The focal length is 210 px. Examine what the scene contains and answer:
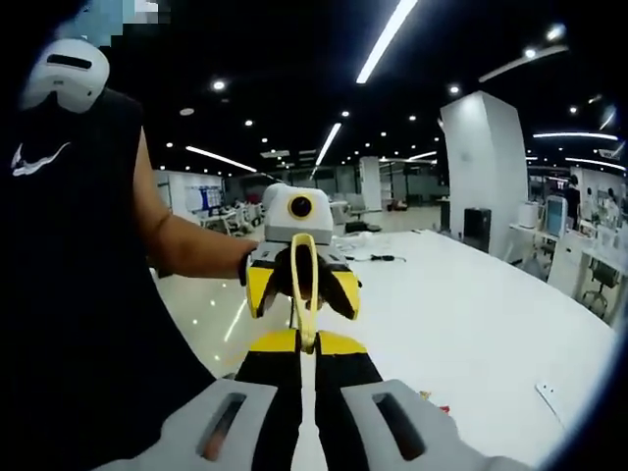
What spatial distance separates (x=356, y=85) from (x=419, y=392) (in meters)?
3.516

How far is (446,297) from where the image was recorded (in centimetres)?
65.5

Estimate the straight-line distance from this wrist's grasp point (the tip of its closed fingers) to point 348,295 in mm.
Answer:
25

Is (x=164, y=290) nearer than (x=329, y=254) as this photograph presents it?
No

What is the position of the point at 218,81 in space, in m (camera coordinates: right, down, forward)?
(-1.282, -2.211, 2.055)

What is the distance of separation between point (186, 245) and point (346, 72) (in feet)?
10.011

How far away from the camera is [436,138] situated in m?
4.257

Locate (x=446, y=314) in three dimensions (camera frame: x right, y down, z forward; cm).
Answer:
(46.5, 25.3, 56.1)

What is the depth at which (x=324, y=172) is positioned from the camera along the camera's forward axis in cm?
595.2

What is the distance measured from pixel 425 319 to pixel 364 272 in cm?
46.5

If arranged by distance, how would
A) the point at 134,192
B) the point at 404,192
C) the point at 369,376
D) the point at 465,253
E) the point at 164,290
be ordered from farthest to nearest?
the point at 404,192, the point at 164,290, the point at 465,253, the point at 134,192, the point at 369,376

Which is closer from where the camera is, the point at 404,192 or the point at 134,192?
the point at 134,192

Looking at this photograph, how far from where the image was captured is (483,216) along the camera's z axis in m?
1.923

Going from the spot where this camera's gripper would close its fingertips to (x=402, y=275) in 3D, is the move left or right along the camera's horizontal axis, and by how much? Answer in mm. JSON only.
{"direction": "right", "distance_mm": 432}

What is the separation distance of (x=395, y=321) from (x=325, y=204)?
54.2 cm

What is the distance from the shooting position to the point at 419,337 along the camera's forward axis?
0.499 metres

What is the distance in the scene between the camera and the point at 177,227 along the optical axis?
0.326 metres

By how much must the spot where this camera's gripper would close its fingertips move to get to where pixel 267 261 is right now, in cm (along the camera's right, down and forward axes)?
(-4.8, -3.7, 4.6)

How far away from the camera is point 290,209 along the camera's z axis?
222 mm

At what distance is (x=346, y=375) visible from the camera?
68mm

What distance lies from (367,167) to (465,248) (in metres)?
5.233

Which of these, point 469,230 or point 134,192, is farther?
point 469,230

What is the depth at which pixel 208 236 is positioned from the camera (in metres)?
0.331

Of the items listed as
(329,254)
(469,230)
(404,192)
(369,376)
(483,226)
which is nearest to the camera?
(369,376)

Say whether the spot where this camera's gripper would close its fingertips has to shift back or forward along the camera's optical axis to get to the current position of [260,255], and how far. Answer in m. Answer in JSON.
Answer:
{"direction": "forward", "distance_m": 0.061}

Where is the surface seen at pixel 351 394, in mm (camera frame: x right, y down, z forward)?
(14, 51, 53)

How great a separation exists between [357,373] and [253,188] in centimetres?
641.4
